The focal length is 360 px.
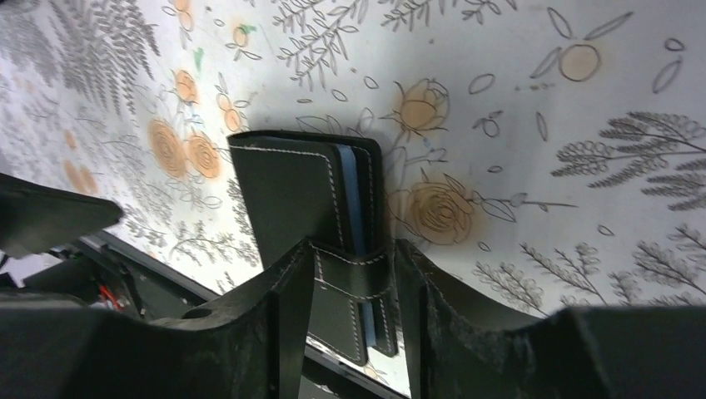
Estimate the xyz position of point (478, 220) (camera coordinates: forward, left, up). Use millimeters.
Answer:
(127, -43, -6)

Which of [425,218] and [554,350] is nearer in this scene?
[554,350]

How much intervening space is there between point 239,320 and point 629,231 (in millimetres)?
106

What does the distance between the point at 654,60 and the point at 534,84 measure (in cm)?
2.6

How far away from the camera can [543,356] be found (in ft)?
0.129

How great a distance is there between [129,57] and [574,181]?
0.245 m

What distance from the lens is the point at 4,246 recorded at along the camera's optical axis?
0.696ft

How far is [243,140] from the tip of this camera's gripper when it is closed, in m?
0.067

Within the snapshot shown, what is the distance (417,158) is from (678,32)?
7.5 cm

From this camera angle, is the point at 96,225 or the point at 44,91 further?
the point at 44,91

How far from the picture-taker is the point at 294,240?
0.161 meters

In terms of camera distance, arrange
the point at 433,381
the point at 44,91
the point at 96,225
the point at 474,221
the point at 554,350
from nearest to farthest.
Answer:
the point at 554,350 → the point at 433,381 → the point at 474,221 → the point at 96,225 → the point at 44,91

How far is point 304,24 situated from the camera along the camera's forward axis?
13.6 centimetres

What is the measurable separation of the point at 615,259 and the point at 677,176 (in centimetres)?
2.9

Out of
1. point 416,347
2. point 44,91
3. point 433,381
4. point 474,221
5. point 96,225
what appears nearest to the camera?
point 433,381

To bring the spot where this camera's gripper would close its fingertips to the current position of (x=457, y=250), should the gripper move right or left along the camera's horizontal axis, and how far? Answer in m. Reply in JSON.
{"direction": "right", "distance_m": 0.039}

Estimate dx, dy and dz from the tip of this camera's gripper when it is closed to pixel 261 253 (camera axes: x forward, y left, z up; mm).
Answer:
(36, 48, -7)

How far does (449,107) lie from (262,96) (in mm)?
89

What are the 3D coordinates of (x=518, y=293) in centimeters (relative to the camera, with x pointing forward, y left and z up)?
(12.9, -5.8, -3.2)

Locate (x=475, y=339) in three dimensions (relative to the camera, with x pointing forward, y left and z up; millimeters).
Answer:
(51, -17, -19)

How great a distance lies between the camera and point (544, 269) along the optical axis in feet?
0.393

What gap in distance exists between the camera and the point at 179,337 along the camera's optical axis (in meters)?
0.043

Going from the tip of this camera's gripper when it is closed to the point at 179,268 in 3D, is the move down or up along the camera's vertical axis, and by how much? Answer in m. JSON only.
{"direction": "down", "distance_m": 0.036}

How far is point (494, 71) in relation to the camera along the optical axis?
0.105 metres

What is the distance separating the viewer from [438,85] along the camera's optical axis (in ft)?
0.381

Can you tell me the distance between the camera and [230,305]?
8.1 cm

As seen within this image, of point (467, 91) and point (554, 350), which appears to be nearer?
point (554, 350)
